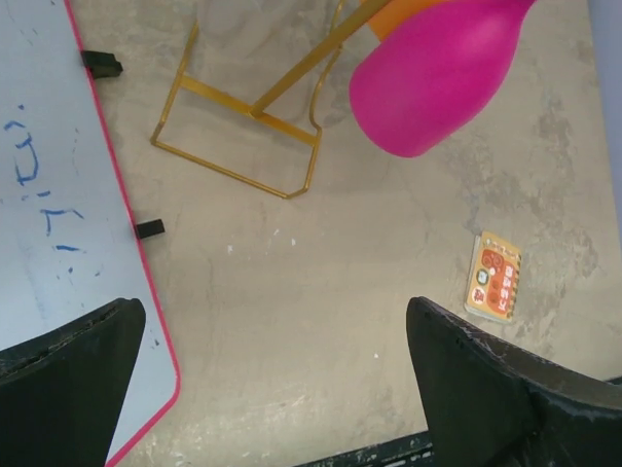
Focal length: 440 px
Prompt: Depth reading at the point at <165, 268> in centimeters?
Response: about 41.1 cm

Prompt: depth of the point at <246, 448>
(Unit: centimeters)
Response: about 42.8 cm

Prompt: The point at <204, 239> is less than 91 cm from camera, true?
Response: yes

